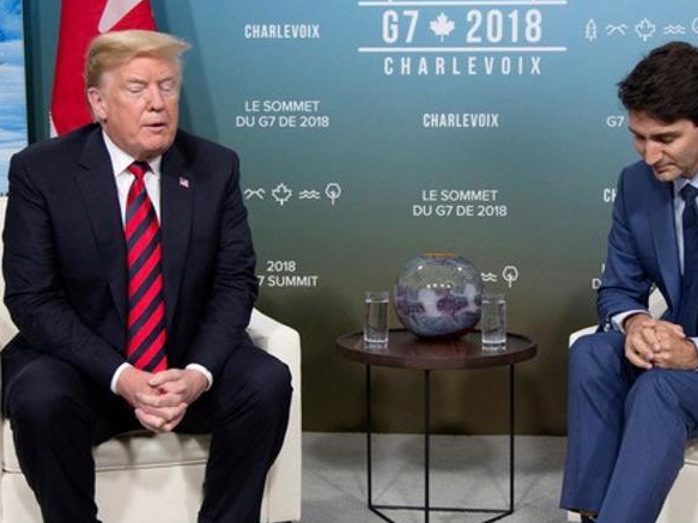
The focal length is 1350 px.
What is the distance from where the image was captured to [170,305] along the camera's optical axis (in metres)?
3.28

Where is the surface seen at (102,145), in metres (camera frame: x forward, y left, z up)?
(3.31, 0.60, 0.28)

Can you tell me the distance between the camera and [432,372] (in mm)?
4725

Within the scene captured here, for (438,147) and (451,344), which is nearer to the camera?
(451,344)

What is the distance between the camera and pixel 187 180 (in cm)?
332

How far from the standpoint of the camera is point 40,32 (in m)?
4.74

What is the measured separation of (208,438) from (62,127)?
1.60 m

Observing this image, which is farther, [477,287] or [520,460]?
[520,460]

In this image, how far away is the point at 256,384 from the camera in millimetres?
3141

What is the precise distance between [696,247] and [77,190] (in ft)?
4.85

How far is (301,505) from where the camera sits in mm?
3862

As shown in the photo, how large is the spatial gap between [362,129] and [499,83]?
0.50 metres

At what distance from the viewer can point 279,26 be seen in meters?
4.63

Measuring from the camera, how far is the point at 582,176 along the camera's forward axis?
4.58 m

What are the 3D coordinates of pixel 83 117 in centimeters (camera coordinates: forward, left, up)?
(447, 87, 47)

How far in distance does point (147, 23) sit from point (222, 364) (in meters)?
1.63

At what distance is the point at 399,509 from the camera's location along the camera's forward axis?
3.89 meters

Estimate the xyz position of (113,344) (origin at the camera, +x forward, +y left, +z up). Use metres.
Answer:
(3.26, 0.56, -0.20)

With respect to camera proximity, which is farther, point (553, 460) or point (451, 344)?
point (553, 460)

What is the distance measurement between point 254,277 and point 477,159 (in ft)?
4.64

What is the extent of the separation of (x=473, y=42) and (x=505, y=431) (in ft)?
4.49
